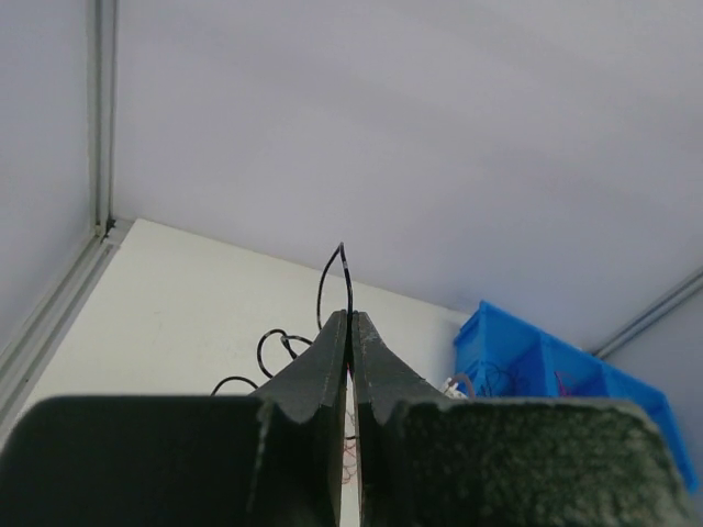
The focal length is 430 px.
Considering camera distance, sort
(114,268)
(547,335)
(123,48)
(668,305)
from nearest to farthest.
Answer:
(123,48) → (114,268) → (547,335) → (668,305)

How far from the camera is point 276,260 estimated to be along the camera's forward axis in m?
0.889

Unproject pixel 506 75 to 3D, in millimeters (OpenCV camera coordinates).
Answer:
(232, -297, 650)

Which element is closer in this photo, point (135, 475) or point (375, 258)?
point (135, 475)

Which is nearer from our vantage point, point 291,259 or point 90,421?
point 90,421

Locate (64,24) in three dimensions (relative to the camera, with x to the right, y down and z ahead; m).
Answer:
(-0.353, -0.299, 0.519)

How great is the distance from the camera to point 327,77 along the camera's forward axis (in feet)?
2.143

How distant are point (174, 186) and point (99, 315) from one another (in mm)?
262

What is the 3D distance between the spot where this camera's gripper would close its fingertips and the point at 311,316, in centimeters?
68.1

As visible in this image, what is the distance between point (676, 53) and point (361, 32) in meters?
0.460

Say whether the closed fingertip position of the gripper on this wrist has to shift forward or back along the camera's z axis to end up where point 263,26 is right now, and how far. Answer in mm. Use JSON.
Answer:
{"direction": "forward", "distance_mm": 454}

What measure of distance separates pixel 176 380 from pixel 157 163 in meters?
0.377

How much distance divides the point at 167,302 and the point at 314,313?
10.37 inches

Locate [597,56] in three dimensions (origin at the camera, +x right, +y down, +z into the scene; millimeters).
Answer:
(358, -315, 628)

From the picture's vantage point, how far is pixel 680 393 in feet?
2.974

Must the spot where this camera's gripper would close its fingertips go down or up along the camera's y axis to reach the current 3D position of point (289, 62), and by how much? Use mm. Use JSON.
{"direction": "up", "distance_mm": 327}

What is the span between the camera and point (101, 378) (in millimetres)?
602

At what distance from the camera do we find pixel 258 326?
2.503ft

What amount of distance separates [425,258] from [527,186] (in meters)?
0.242

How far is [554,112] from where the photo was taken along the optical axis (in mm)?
689

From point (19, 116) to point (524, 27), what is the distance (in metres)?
0.657

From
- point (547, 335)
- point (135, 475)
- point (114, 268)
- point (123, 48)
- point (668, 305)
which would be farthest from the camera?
point (668, 305)

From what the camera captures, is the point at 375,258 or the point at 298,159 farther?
the point at 375,258

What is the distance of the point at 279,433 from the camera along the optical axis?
3.7 cm

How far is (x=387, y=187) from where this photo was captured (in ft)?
2.575

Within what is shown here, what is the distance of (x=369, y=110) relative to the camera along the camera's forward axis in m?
0.689

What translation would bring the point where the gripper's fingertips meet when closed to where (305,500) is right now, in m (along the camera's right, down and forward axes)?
(-0.004, 0.011, -0.096)
